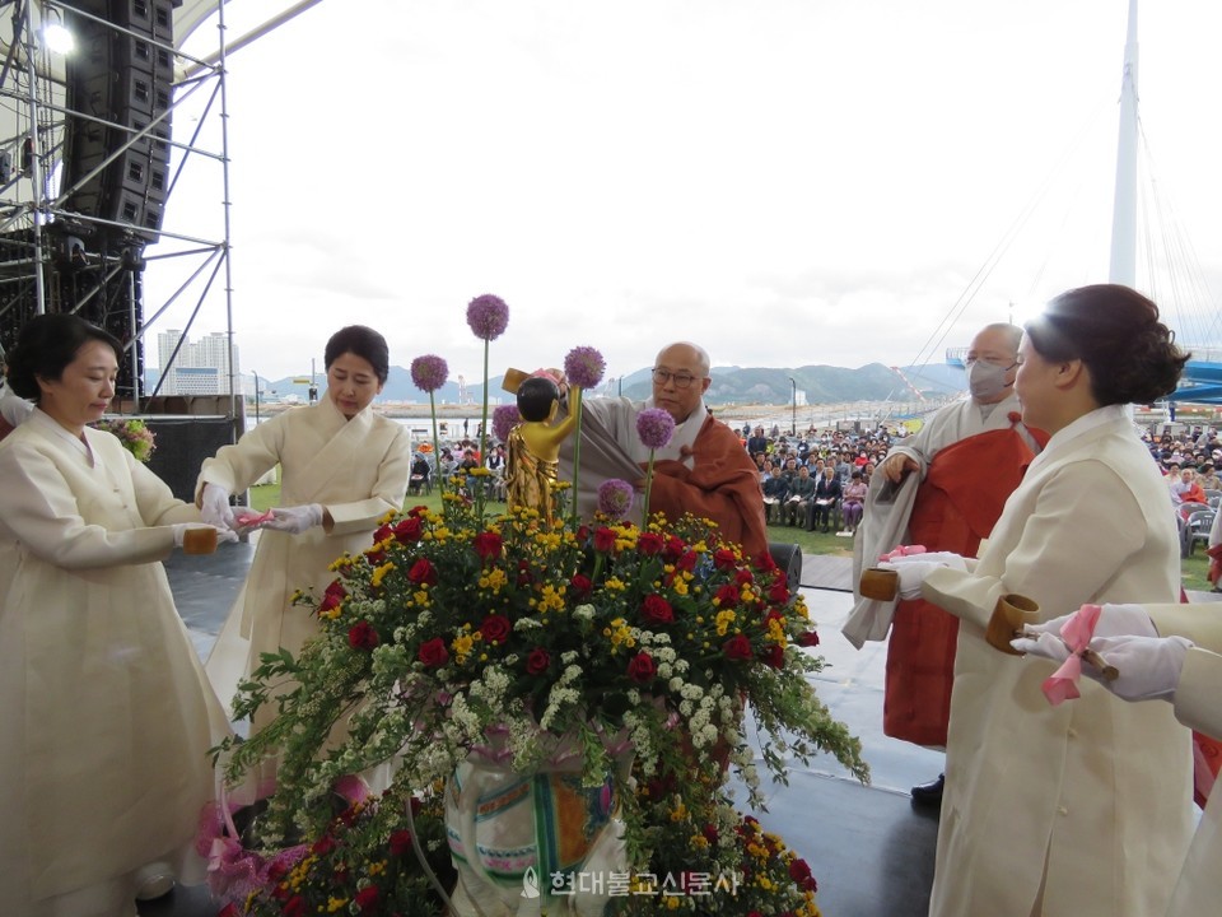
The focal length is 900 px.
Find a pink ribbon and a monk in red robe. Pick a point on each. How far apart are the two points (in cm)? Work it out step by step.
Pink ribbon: pixel (1073, 662), depth ≈ 127.1 cm
Monk in red robe: pixel (940, 522), depth ≈ 280.7 cm
Gap in the image plane ≈ 38.4 cm
Depth gap = 280.7 - 127.1 = 153.6 cm
Straight-line distance = √(gap in the image plane² + depth gap²) = √(38.4² + 153.6²) = 158.3 cm
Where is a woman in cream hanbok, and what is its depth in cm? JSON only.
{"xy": [315, 501], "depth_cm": 258.2}
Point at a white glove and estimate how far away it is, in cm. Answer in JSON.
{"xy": [1128, 660], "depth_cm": 129.8}
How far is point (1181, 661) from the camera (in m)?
1.301
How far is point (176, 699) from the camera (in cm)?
224.8
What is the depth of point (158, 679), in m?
2.222
